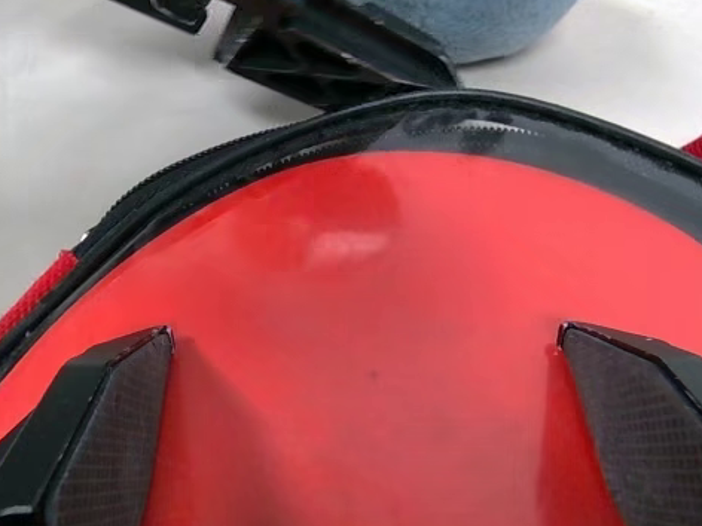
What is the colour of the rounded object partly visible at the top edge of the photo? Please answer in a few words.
Muted greyish blue
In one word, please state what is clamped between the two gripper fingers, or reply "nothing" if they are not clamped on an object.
Nothing
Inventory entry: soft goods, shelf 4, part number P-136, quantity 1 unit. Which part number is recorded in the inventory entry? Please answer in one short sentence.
The recorded part number is P-136.
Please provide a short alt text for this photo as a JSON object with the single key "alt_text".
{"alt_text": "Close view between two dark gripper fingers of a glossy red curved surface with a black border, on a pale background."}
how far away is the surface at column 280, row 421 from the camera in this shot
10.0 cm
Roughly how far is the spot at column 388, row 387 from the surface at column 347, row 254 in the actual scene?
2.8 cm
